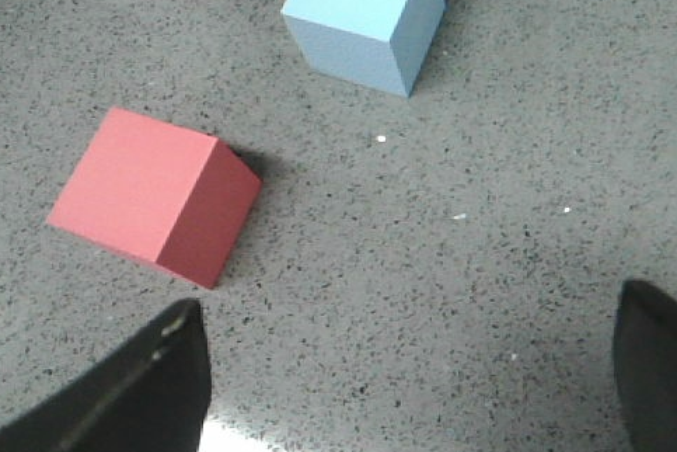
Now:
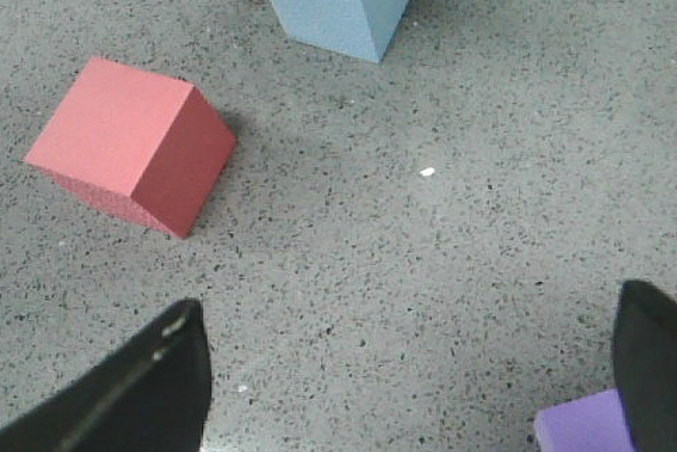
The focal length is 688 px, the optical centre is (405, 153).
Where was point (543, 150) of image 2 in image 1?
[582, 194]
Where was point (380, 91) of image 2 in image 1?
[410, 128]
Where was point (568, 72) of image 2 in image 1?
[608, 106]
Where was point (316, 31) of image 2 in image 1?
[341, 66]
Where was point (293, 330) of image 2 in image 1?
[326, 389]
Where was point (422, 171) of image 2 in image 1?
[456, 217]
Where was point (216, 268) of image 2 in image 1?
[245, 321]
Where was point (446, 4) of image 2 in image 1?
[477, 31]
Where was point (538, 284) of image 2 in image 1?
[580, 341]
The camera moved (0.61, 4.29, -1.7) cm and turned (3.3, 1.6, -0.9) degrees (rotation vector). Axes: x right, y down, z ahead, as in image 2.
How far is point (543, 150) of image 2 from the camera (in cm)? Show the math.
In image 1: (582, 194)
Lens distortion: small
Without the rotation = (582, 194) rotated by (-3.3, -1.6, 0.9) degrees = (562, 236)
Shift in y = 236 - 150 = 86 px
Pixels from centre = 236 - 153 = 83 px
Depth = (focal length * move down - pixels from centre * move ahead) / shift = (688 * 4.29 - 83 * (-1.7)) / 86 = (2951.52 - (-141.1)) / 86 = 3092.62 / 86 = 36.0 cm
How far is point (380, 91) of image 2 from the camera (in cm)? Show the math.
In image 1: (410, 128)
Lens distortion: small
Without the rotation = (410, 128) rotated by (-3.3, -1.6, 0.9) degrees = (391, 168)
Shift in y = 168 - 91 = 77 px
Pixels from centre = 168 - 153 = 15 px
Depth = (focal length * move down - pixels from centre * move ahead) / shift = (688 * 4.29 - 15 * (-1.7)) / 77 = (2951.52 - (-25.5)) / 77 = 2977.02 / 77 = 38.7 cm
